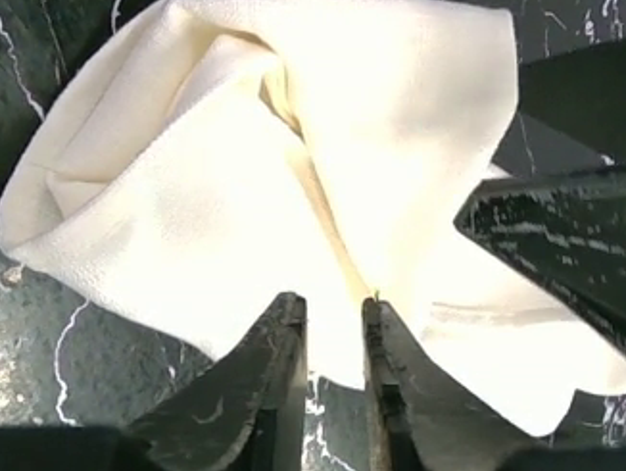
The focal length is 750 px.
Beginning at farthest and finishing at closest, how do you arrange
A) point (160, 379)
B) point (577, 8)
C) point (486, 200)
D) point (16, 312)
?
1. point (577, 8)
2. point (160, 379)
3. point (16, 312)
4. point (486, 200)

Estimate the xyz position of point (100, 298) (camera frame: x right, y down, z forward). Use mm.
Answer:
(-46, 14, 167)

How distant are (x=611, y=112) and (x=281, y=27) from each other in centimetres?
11.3

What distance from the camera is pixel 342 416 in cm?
26.9

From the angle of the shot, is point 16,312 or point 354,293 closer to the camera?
point 16,312

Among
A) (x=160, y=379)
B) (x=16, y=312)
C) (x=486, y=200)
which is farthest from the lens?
(x=160, y=379)

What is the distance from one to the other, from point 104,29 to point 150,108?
27 millimetres

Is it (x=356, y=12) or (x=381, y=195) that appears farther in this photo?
(x=381, y=195)

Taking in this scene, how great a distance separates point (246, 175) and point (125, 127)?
29 millimetres

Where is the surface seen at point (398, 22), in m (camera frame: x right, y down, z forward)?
(0.019, -0.048, 0.168)

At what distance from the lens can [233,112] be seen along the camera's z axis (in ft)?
0.547

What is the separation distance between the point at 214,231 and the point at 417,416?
98 millimetres

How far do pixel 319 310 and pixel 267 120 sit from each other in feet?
0.206

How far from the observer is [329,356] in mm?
228

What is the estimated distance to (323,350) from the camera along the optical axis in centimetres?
22.5

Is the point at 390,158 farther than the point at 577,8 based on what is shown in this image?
No

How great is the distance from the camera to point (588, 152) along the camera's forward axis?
33.0 centimetres

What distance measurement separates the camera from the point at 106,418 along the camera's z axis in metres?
0.206

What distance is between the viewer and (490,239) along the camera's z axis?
0.157m

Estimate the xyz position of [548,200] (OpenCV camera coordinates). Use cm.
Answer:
(4.8, -0.7, 14.9)

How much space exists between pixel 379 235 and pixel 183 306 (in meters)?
0.056

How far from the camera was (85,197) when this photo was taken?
0.166m

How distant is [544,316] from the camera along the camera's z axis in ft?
0.849
